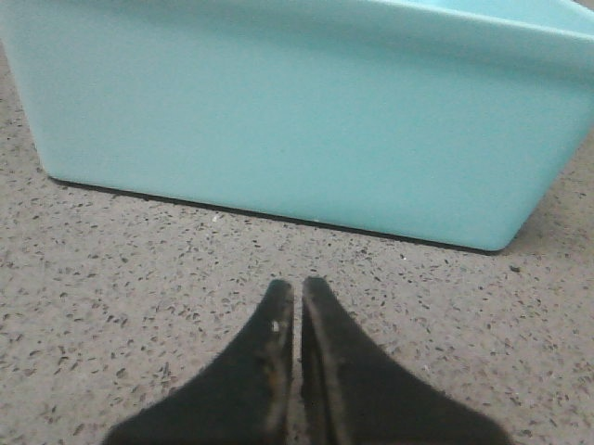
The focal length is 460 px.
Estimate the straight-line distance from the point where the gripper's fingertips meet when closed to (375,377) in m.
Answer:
0.05

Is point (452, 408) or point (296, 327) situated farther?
point (296, 327)

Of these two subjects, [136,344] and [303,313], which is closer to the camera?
[303,313]

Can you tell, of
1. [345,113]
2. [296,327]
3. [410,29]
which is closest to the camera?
[296,327]

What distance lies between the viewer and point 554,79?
161mm

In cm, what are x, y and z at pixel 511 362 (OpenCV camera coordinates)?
(8.2, 6.1, 17.6)

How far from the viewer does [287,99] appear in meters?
0.18

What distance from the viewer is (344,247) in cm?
21.3

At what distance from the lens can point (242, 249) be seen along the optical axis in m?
0.20

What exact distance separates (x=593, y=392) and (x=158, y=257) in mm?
176

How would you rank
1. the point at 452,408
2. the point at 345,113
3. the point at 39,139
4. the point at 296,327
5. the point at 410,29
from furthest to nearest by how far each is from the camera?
the point at 39,139 → the point at 345,113 → the point at 410,29 → the point at 296,327 → the point at 452,408

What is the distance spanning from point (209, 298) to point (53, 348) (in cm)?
5.4

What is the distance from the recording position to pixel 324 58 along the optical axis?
164 millimetres

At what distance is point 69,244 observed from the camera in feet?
0.62

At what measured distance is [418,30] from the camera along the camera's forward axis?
15.5 centimetres

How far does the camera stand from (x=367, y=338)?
3.25 inches

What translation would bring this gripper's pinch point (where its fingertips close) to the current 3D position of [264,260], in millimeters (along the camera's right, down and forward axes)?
(-14, -8, 82)

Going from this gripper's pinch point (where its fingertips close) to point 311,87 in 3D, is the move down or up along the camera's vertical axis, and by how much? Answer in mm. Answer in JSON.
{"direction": "up", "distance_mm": 77}

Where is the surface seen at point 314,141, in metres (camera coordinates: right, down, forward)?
(0.007, -0.026, 0.187)

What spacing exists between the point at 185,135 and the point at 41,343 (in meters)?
0.09

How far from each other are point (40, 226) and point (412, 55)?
0.541 ft

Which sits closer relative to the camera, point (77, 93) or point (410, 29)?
point (410, 29)

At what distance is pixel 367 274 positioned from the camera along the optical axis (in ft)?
0.66

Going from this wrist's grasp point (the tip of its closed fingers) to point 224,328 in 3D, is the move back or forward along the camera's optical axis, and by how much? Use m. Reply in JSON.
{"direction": "forward", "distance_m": 0.052}

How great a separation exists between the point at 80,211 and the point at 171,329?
0.08m

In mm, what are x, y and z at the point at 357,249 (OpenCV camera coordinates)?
(28, 21, 213)

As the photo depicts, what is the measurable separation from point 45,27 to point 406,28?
5.03 inches
